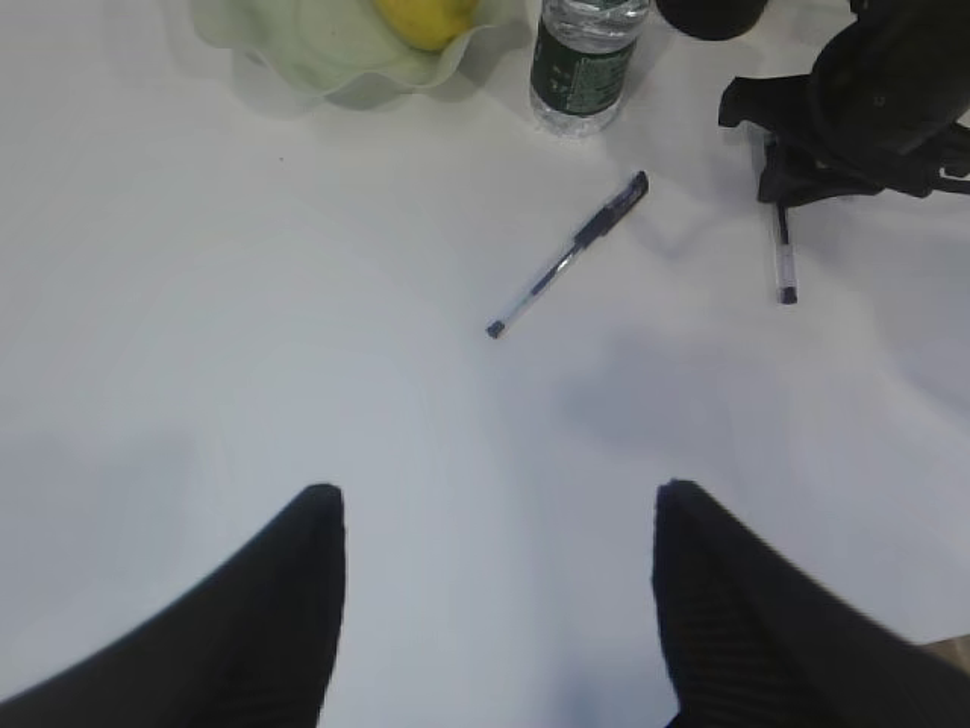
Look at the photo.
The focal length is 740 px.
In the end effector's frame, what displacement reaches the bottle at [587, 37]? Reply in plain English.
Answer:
The fingertips need to go 5.2 cm right, 8.0 cm up and 34.6 cm forward.
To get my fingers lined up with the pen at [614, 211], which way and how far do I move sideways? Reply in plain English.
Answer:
Just about 7.7 cm right.
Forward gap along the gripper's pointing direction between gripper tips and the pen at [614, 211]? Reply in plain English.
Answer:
Something like 36.9 cm.
